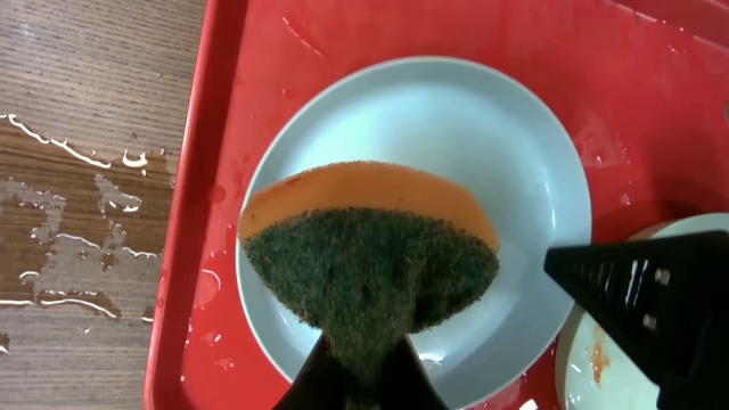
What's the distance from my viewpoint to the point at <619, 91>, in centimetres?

22 cm

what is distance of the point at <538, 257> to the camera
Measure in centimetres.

22 cm

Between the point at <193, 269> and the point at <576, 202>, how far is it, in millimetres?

207 mm

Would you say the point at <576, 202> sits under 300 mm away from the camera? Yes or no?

yes

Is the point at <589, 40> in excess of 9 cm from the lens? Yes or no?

yes

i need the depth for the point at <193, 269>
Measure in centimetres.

18 cm

